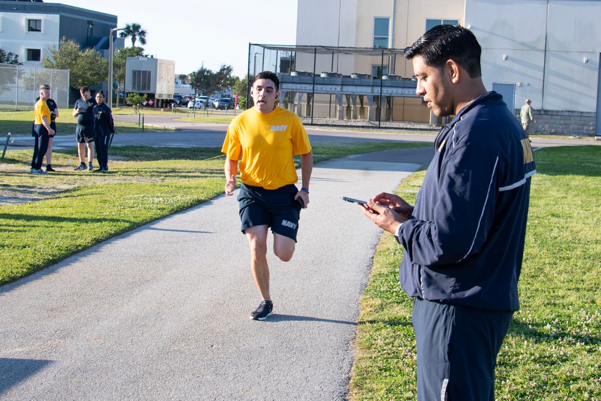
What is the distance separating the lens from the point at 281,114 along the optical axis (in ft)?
18.5

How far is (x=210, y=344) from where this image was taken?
489 cm

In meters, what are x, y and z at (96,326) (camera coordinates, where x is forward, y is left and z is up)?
(5.18, 1.58, -0.97)

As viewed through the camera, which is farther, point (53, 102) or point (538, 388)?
point (53, 102)

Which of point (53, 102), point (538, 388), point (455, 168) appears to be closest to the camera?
point (455, 168)

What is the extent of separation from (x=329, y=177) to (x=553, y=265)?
8314 mm

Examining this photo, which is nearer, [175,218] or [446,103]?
[446,103]

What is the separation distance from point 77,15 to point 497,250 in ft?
254

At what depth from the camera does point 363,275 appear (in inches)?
275

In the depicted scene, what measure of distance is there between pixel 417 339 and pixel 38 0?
83.4 metres

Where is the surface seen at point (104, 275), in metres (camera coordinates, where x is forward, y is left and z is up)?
(6.65, 1.95, -0.74)

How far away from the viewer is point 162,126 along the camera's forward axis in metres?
34.8

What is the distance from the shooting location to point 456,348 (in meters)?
2.36

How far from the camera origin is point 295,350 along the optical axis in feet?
15.8

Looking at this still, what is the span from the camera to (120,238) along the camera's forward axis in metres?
8.30

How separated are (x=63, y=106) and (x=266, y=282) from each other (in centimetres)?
4776

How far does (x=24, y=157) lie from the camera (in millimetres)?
17625

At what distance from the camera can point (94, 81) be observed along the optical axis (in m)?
61.5

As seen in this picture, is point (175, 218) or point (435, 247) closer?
point (435, 247)

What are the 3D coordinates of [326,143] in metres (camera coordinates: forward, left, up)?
(26.59, -1.05, 2.26)

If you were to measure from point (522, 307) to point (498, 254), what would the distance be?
147 inches

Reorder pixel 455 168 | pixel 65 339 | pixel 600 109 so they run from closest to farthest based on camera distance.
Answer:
pixel 455 168 < pixel 65 339 < pixel 600 109

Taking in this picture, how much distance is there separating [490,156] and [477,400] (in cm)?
87
